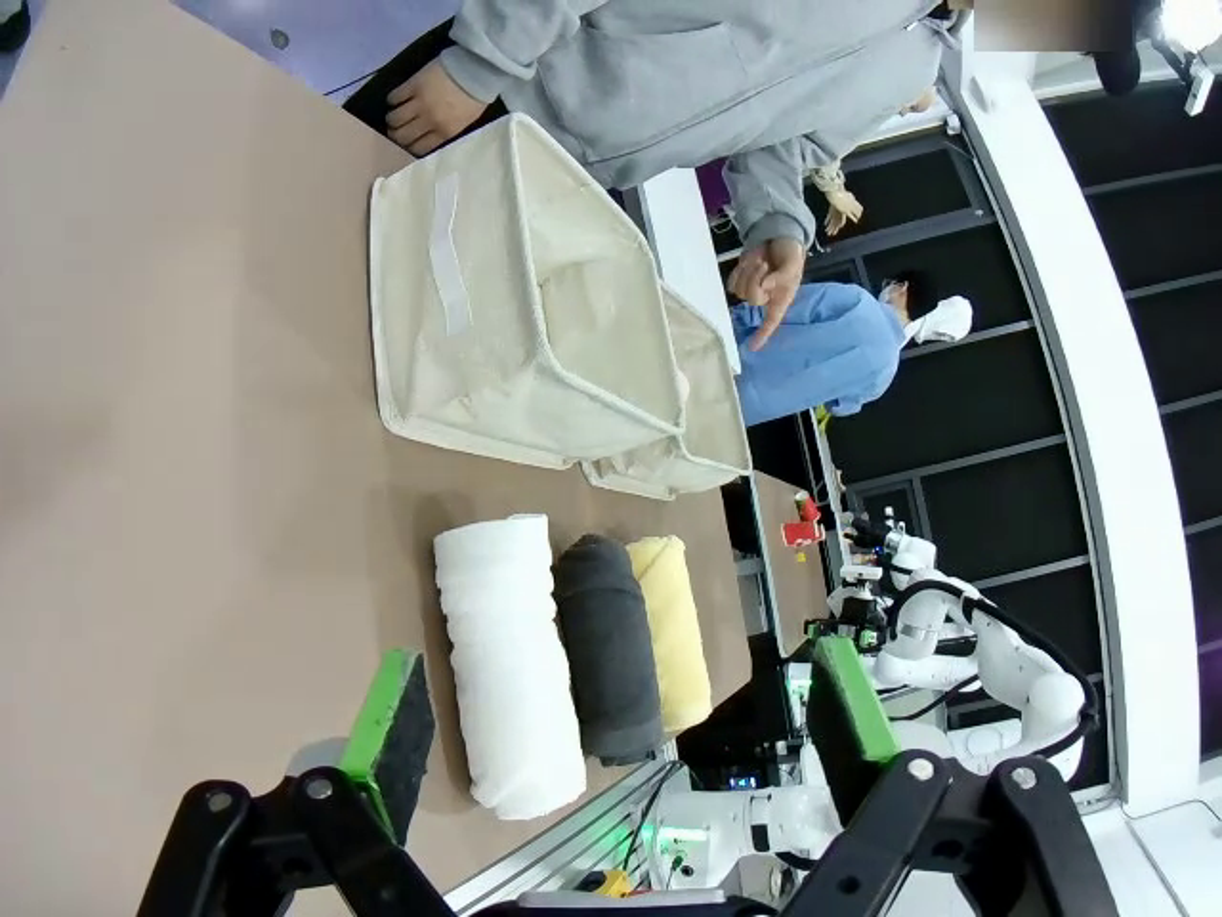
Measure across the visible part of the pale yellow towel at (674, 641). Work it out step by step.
Actual size ≈ 21.0 cm
Opposite edges: (654, 537), (691, 725)
Apparent size = √((691 - 654)² + (725 - 537)²) = 192 px
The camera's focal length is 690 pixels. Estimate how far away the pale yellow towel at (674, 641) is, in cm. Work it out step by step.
Distance = focal length · actual size / apparent size = 690 · 21.0 / 192 = 75.5 cm
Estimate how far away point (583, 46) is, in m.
0.67
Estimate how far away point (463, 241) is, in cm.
45.3
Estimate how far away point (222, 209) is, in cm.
35.7
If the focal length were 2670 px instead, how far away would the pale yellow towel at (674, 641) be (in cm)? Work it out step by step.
Distance = focal length · actual size / apparent size = 2670 · 21.0 / 192 = 292.0 cm
